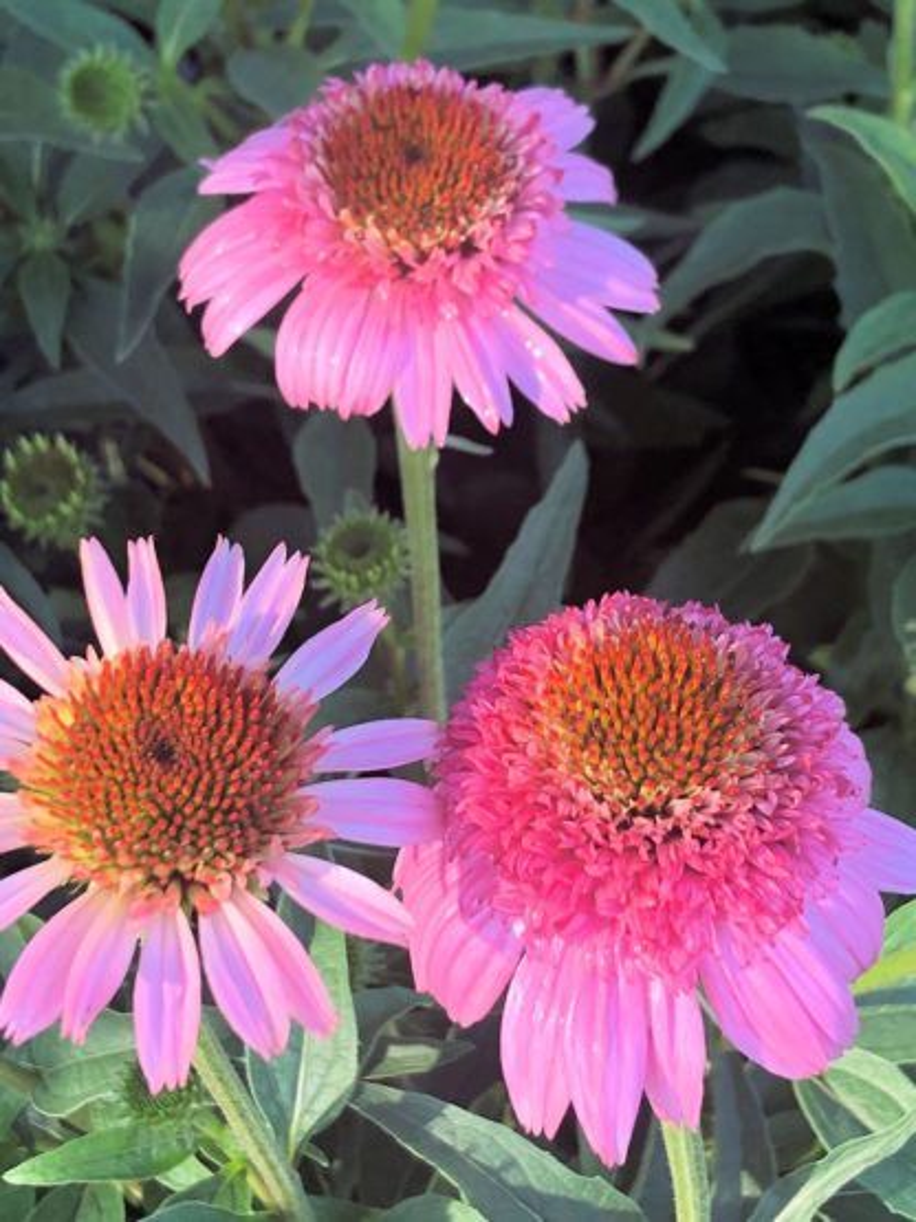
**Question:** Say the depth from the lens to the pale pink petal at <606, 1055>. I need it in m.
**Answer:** 0.295

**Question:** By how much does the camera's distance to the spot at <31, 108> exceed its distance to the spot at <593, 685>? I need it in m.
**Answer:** 0.169

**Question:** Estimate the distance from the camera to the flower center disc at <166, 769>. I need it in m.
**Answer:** 0.305

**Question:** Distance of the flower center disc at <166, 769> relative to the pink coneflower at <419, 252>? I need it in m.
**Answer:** 0.109

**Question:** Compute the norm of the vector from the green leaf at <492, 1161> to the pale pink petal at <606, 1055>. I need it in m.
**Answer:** 0.055

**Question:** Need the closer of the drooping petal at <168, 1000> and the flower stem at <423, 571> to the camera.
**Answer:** drooping petal

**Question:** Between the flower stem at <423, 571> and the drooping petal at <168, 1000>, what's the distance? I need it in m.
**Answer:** 0.118

